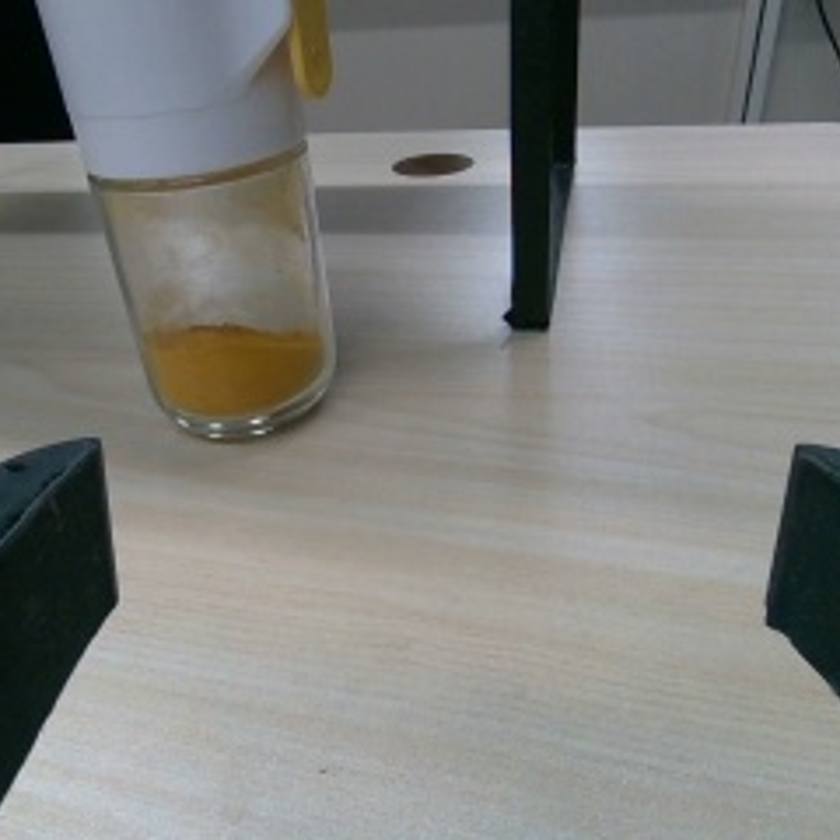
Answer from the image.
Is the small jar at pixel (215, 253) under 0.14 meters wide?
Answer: Yes.
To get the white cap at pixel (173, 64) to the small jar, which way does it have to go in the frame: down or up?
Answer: Down.
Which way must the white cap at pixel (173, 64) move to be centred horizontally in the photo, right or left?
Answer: Right.
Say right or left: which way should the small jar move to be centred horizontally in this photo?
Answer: Right.
